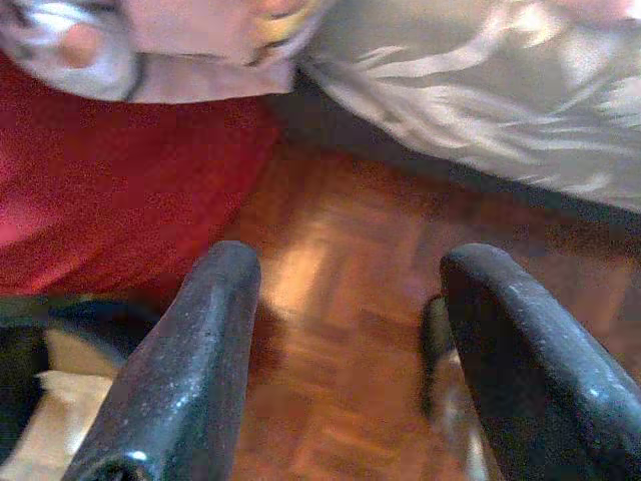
(1) What depth does the camera see the wooden floor at (341, 261) at? No need to be exact. Tell me briefly.
Solution: Roughly 65 cm.
(2) I'd like the distance from the camera to the spot at (16, 446). No need to be exact. Tell me briefly.
Solution: The depth is 50 cm.
(3) What distance is there between the spot at (111, 282) and the wooden floor at (341, 261)? No need to be exact. Tell me briefly.
Solution: Estimated: 34 cm.
(4) Need depth of the spot at (557, 39) from the camera. No need to be exact. Tell me briefly.
Solution: I'd estimate 25 cm.
(5) How much is the distance from the spot at (557, 39) to the spot at (431, 37)? No need to be exact. Tell me briefly.
Solution: Somewhere around 8 cm.
(6) In the actual world, the spot at (16, 446) is how far from the spot at (74, 88)? No need to be exact. Tell me briefly.
Solution: The distance is about 47 cm.
